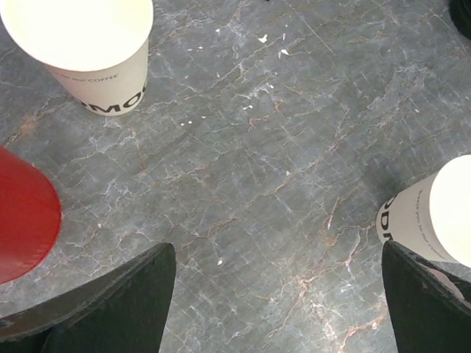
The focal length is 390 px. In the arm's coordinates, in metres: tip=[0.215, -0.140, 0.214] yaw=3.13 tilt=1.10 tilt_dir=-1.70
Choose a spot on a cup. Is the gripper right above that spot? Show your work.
Cup: pixel (454, 217)
Where the gripper would land: (224, 269)
Error right in the image ≈ 0.160 m
Error up in the image ≈ 0.036 m
Image right, in the arm's axes = (cos(yaw), sin(yaw)) = (cos(3.13), sin(3.13)) = (-1.000, 0.012)
Image up, in the arm's axes = (-sin(yaw), cos(yaw)) = (-0.012, -1.000)
Move = error right × image right + error up × image up = 0.160 × (-1.000, 0.012) + 0.036 × (-0.012, -1.000) = (-0.160, -0.034) m
Goal = tip + move = (0.215, -0.140) + (-0.160, -0.034) = (0.055, -0.174) m
Distance to move = √((-0.160)² + (-0.034)²) = 0.164 m
Lined up (within 0.02 m)? 0.164 ≥ 0.02, so no
